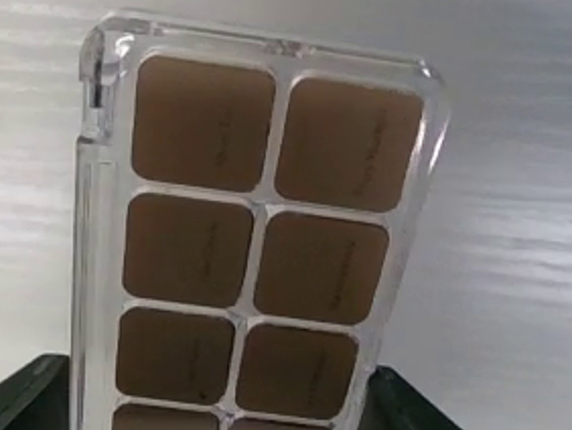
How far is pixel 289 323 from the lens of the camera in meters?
0.133

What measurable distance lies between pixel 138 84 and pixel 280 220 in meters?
0.030

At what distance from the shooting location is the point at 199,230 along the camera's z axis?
4.96 inches

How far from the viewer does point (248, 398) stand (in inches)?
5.46

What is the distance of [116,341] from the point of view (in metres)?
0.134

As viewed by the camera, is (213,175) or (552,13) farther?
(552,13)

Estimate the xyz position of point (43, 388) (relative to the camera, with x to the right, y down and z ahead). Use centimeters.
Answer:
(-3.8, 2.7, 12.3)

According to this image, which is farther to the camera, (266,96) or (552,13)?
(552,13)

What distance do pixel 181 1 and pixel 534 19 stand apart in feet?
0.246

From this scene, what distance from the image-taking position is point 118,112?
0.390 ft

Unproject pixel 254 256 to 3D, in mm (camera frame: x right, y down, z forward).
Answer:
(-5, 7, 128)

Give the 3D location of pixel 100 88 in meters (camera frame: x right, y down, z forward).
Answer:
(-0.027, -0.018, 0.118)

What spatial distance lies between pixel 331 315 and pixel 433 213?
69 millimetres

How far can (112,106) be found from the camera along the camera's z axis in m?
0.118

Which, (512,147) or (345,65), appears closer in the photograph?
(345,65)

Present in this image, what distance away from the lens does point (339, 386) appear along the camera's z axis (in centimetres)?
13.8

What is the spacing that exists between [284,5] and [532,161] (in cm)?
6.7

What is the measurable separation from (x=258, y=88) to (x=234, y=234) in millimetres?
23

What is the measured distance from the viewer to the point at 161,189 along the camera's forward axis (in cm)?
12.3

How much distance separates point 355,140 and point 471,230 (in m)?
0.083

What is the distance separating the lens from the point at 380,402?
0.400 ft
